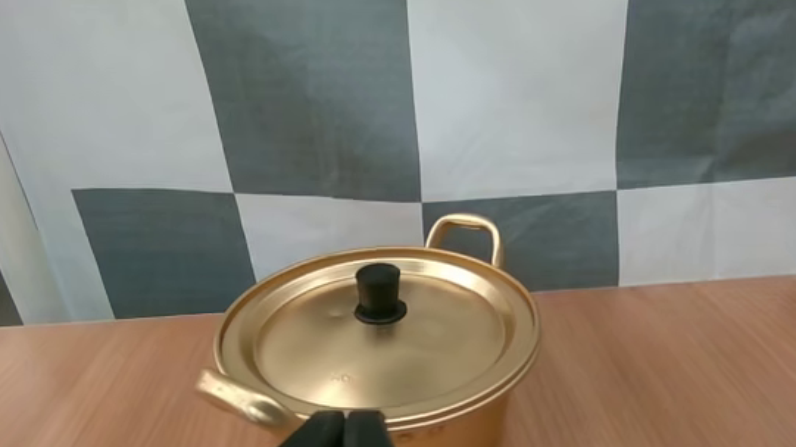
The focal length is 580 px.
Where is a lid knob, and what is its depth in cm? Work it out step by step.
Pixel: (378, 278)
Edge pixels: (380, 263), (380, 324)
Size in pixels = 324 - 263 = 61 px
True size: about 3.3 cm
Distance from the camera = focal length * true size / size in pixels = 580 * 3.3 / 61 = 31.4 cm
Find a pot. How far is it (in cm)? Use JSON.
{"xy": [418, 334], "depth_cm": 29.7}
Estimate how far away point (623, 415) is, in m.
0.34
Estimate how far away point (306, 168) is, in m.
0.45
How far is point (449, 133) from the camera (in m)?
0.44
